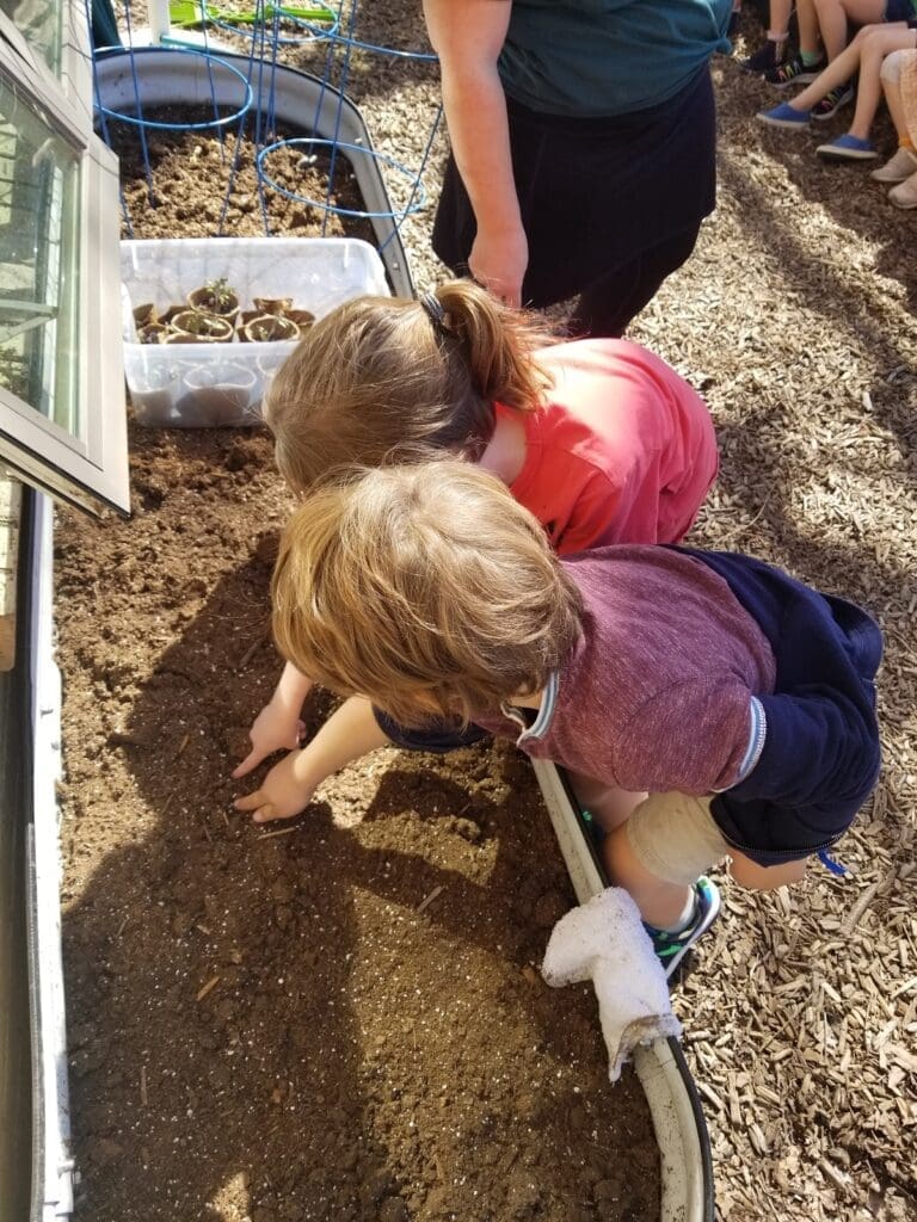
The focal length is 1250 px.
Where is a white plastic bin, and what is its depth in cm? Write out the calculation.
Position in the image: (232, 362)
Opposite edges: (129, 382), (356, 240)
Apparent size = sqrt((356 - 129)^2 + (382 - 240)^2) = 268 px
Actual size ≈ 39.6 cm
Distance = focal length * actual size / apparent size = 1250 * 39.6 / 268 = 184.7 cm
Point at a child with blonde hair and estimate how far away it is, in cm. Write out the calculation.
Position in the image: (583, 674)
Opposite edges: (281, 562), (872, 787)
Apparent size = sqrt((872 - 281)^2 + (787 - 562)^2) = 632 px
Actual size ≈ 57.0 cm
Distance = focal length * actual size / apparent size = 1250 * 57.0 / 632 = 112.7 cm
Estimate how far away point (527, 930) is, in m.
1.425
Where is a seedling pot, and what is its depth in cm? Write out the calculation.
Position in the image: (215, 395)
Opposite edges: (179, 408), (254, 382)
Apparent size = sqrt((254 - 179)^2 + (408 - 382)^2) = 79 px
Actual size ≈ 11.3 cm
Distance = focal length * actual size / apparent size = 1250 * 11.3 / 79 = 178.8 cm
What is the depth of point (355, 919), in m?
1.412
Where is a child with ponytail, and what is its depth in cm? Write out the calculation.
Position in the image: (493, 419)
Opposite edges: (272, 430), (709, 419)
Apparent size = sqrt((709 - 272)^2 + (430 - 419)^2) = 437 px
Actual size ≈ 44.1 cm
Distance = focal length * actual size / apparent size = 1250 * 44.1 / 437 = 126.1 cm
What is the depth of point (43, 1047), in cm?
124.0
